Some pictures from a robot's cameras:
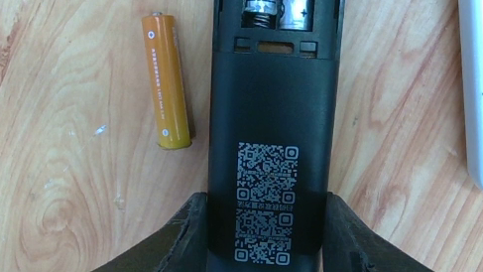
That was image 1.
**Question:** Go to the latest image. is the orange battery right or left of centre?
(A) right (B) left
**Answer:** (B)

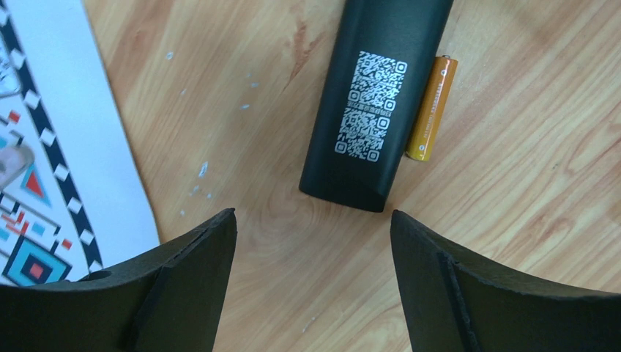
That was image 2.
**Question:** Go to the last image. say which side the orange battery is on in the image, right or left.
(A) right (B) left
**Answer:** (A)

